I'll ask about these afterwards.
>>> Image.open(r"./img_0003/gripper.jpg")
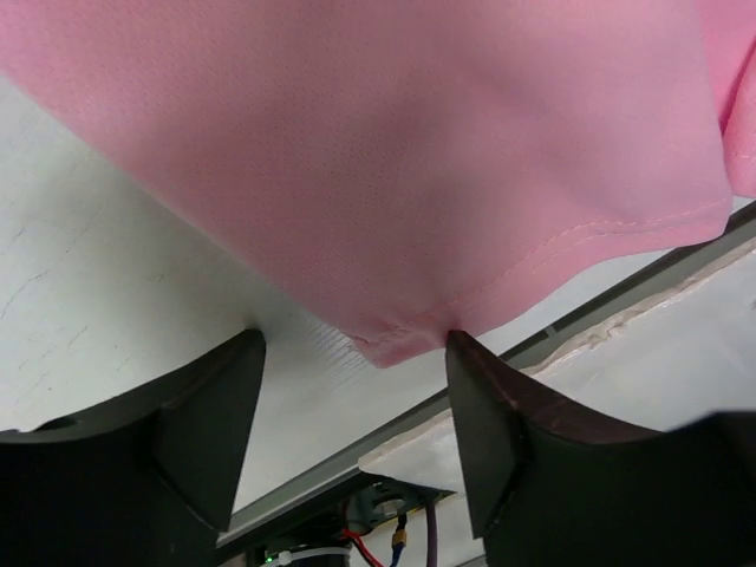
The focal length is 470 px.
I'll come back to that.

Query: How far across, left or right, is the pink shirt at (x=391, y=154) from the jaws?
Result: right: 0.010 m
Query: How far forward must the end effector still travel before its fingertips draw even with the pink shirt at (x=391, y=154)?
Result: about 0.007 m
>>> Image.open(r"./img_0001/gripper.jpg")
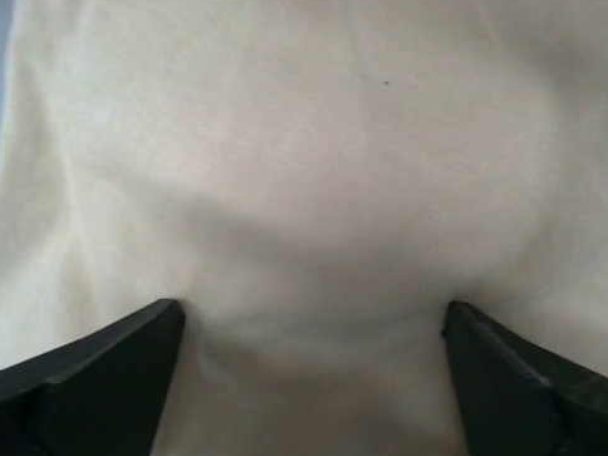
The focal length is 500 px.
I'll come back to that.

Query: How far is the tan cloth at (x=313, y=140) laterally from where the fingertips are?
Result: right: 0.001 m
